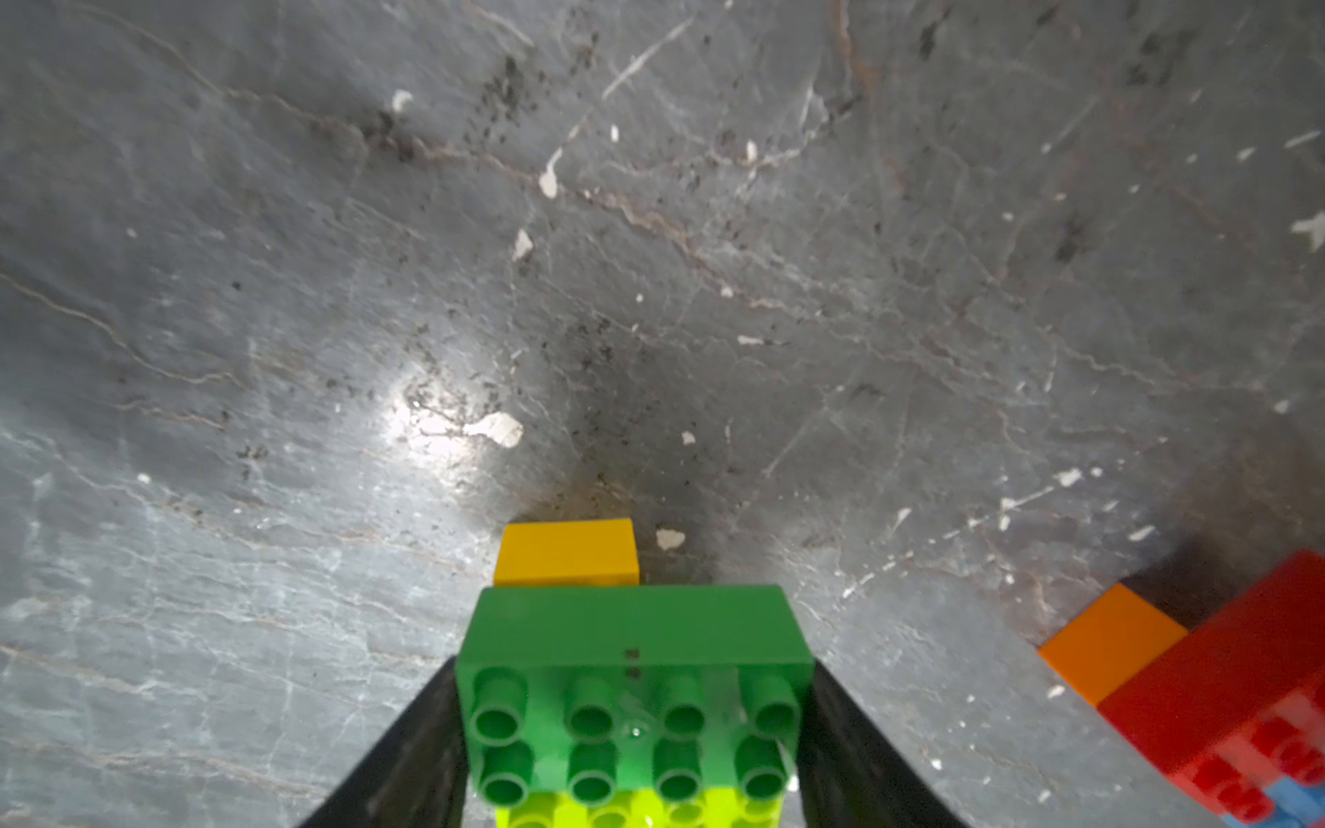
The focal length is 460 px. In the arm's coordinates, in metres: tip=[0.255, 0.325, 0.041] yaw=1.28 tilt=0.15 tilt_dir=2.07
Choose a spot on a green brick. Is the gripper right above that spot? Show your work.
Green brick: at (631, 624)
Going straight down, the gripper lands at: (643, 680)
Offset right in the image ≈ -0.002 m
Offset up in the image ≈ 0.009 m
Image right, in the arm's axes = (cos(yaw), sin(yaw)) = (cos(1.28), sin(1.28)) = (0.287, 0.958)
Image up, in the arm's axes = (-sin(yaw), cos(yaw)) = (-0.958, 0.287)
Move = offset right · image right + offset up · image up = -0.002 · (0.287, 0.958) + 0.009 · (-0.958, 0.287) = (-0.009, 0.001) m
Target = tip + move = (0.255, 0.325) + (-0.009, 0.001) = (0.246, 0.326) m
Length of the move = √((-0.009)² + 0.001²) = 0.009 m
Lined up (within 0.02 m)? 0.009 < 0.02, so yes
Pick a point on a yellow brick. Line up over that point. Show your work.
Yellow brick: at (566, 551)
Going straight down, the gripper lands at: (643, 680)
Offset right in the image ≈ -0.016 m
Offset up in the image ≈ 0.013 m
Image right, in the arm's axes = (cos(yaw), sin(yaw)) = (cos(1.28), sin(1.28)) = (0.287, 0.958)
Image up, in the arm's axes = (-sin(yaw), cos(yaw)) = (-0.958, 0.287)
Move = offset right · image right + offset up · image up = -0.016 · (0.287, 0.958) + 0.013 · (-0.958, 0.287) = (-0.017, -0.012) m
Target = tip + move = (0.255, 0.325) + (-0.017, -0.012) = (0.238, 0.313) m
Length of the move = √((-0.017)² + (-0.012)²) = 0.021 m
Lined up already (within 0.02 m)? 0.021 ≥ 0.02, so no
